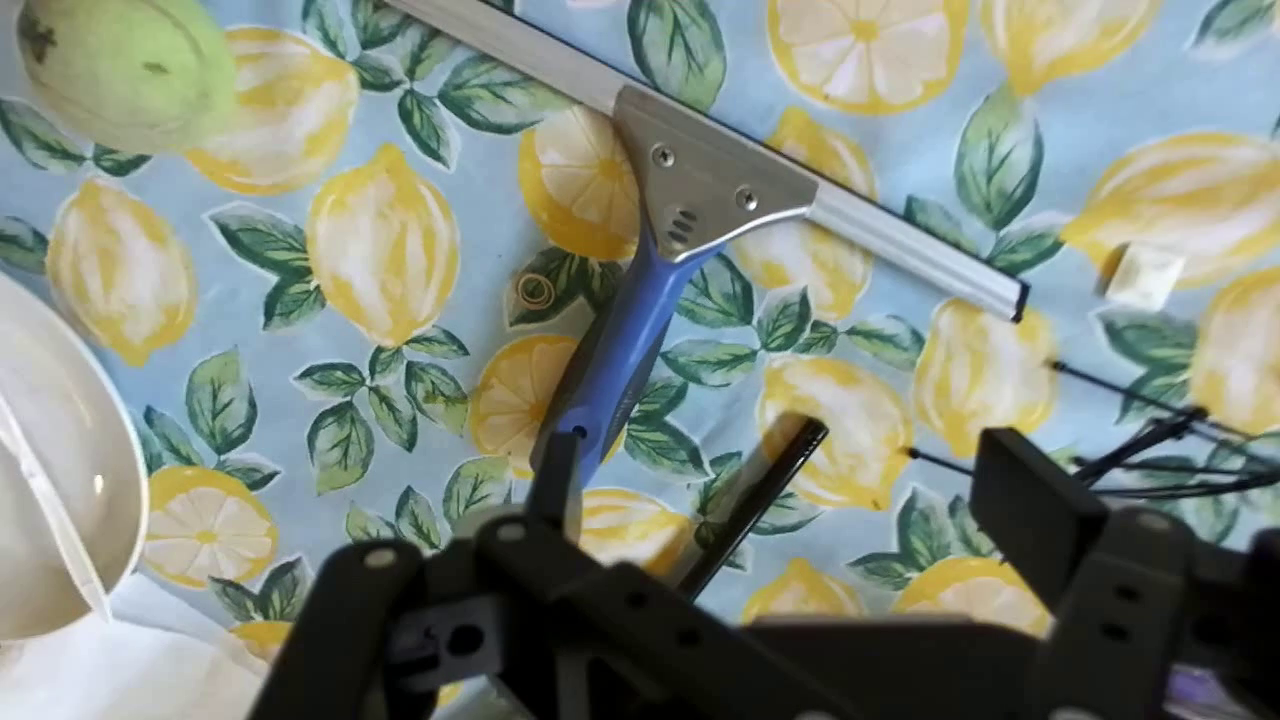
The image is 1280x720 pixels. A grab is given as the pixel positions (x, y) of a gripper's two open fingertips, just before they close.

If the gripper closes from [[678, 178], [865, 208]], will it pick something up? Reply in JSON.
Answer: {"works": false, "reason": "finger_hits_object"}

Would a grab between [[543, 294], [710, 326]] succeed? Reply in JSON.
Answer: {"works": true}

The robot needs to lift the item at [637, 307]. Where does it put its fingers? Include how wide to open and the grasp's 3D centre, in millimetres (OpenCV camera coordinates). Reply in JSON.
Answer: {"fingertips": [[602, 252], [725, 280]], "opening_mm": 55, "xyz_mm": [8, -42, 319]}

